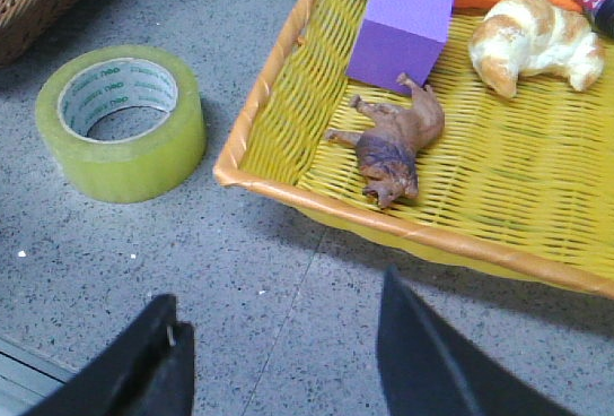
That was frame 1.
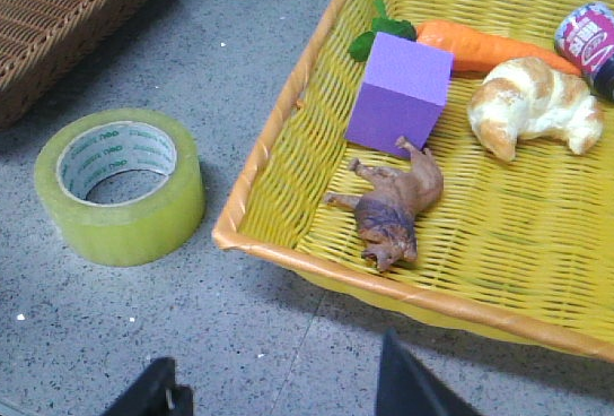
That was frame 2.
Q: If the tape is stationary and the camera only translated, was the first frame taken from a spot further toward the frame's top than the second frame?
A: No
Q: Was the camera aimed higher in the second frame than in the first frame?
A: Yes
